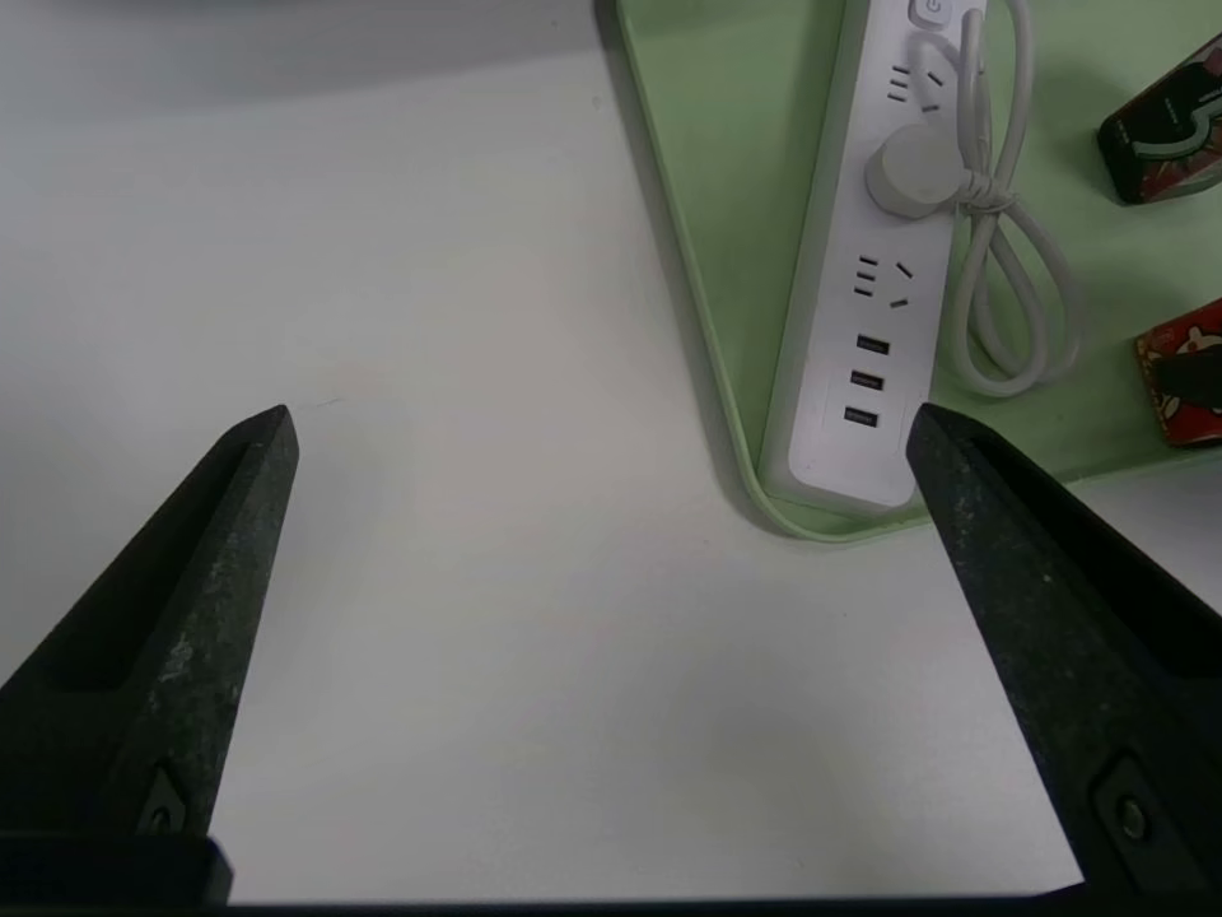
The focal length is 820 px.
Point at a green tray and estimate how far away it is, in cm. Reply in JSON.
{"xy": [730, 55], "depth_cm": 35.4}
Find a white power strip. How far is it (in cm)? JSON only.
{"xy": [872, 269], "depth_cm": 30.8}
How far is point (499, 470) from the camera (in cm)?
31.5
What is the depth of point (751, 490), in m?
0.312
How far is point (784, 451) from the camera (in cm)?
29.4
